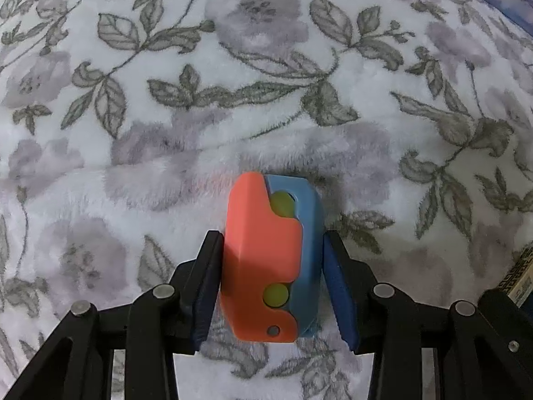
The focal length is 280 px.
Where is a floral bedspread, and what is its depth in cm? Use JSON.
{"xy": [147, 56], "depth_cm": 15.4}
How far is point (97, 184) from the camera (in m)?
0.128
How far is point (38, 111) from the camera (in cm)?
13.9
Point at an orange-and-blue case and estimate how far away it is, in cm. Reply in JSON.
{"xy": [269, 249], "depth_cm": 10.6}
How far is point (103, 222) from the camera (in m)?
0.123
